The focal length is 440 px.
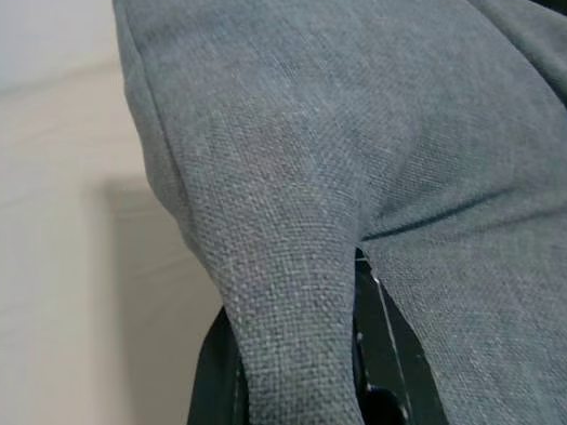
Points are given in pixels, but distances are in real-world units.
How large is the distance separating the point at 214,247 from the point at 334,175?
30 millimetres

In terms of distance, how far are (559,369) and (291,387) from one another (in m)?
0.07

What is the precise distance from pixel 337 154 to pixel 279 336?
0.04 m

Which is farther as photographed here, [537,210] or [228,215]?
[537,210]

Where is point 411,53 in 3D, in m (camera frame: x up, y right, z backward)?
(0.048, 0.038, -0.133)

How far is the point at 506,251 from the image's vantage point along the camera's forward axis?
4.89 inches

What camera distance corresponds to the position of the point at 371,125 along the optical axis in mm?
109

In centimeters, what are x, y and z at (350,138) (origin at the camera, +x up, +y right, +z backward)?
(1.7, 1.5, -10.2)

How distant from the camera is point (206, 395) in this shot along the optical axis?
0.06 m

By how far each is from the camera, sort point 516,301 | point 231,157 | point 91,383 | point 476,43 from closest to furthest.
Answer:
point 231,157
point 516,301
point 476,43
point 91,383

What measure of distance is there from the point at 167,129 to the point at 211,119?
1.1 cm

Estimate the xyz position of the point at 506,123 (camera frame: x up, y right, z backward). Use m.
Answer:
(0.029, 0.072, -0.145)

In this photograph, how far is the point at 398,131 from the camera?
11.5 centimetres

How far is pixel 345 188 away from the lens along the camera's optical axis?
9.2 centimetres

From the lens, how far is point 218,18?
0.12 m

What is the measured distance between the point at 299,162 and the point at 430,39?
0.09m

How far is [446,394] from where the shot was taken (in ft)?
0.30

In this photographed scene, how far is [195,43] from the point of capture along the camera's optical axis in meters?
0.12

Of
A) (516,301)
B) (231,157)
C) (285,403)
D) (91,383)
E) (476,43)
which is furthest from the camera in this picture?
(91,383)

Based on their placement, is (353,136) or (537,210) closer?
(353,136)

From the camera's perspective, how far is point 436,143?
4.90 inches
